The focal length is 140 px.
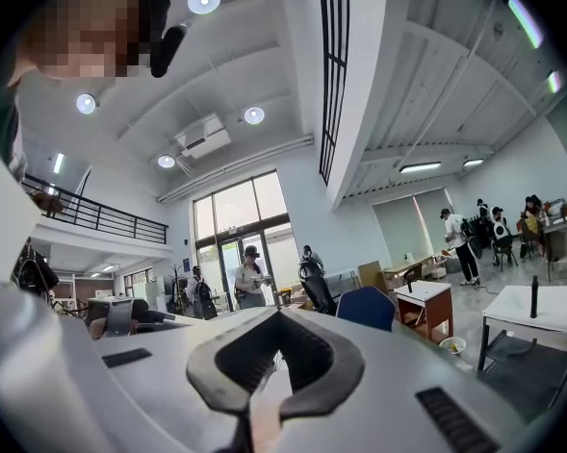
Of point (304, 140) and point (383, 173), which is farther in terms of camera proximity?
point (304, 140)

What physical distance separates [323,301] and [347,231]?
2.761m

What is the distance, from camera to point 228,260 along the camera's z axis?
4219 millimetres

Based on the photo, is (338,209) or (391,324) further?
(338,209)

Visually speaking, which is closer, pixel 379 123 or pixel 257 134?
pixel 379 123

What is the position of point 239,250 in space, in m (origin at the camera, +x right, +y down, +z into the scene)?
(-1.338, 0.721, 4.230)

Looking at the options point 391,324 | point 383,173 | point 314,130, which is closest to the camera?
point 391,324

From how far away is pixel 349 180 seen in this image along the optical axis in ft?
7.797

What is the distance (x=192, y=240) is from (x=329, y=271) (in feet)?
14.101

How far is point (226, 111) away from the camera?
3465 millimetres

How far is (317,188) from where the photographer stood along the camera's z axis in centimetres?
399.8

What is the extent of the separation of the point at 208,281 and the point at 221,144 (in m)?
4.210

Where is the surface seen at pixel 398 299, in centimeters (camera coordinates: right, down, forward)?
(143.2, 89.0, 140.4)

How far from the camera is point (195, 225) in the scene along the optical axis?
4.617 m

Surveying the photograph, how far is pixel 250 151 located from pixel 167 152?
2999 mm

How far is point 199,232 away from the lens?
4.565 m

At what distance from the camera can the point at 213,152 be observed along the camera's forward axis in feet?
14.618

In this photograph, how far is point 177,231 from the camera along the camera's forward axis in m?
4.393

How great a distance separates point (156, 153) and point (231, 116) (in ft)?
9.622

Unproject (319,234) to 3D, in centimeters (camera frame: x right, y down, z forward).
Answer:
(92.3, 19.7, 369.5)

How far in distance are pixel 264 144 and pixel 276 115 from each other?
100.1 cm

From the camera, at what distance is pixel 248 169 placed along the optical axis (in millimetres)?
4487

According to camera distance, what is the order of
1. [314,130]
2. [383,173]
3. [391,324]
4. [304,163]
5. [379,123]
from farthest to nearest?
[304,163] → [314,130] → [383,173] → [379,123] → [391,324]
